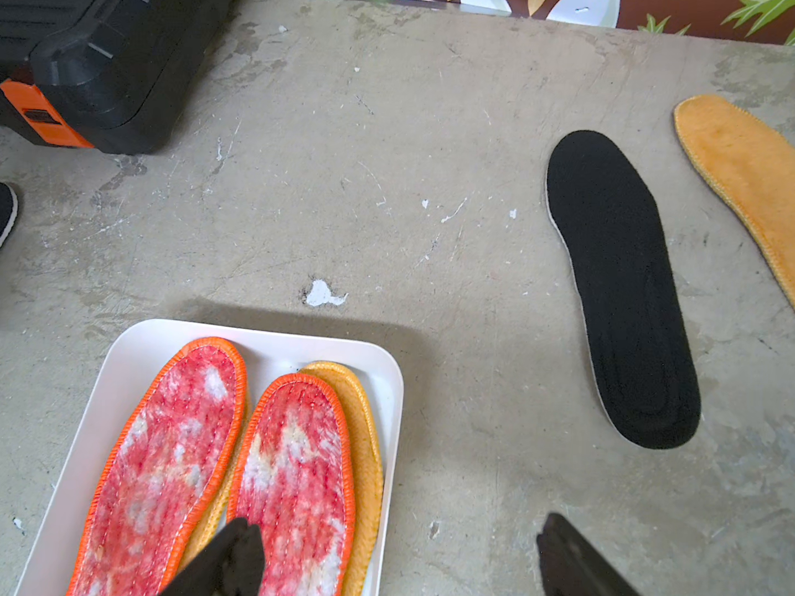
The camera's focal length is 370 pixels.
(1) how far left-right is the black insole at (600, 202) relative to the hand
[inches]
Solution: From here, 6.3 in to the right.
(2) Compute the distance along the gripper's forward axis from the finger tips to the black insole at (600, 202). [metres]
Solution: 0.239 m in the pointing direction.
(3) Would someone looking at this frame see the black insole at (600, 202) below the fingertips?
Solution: No.
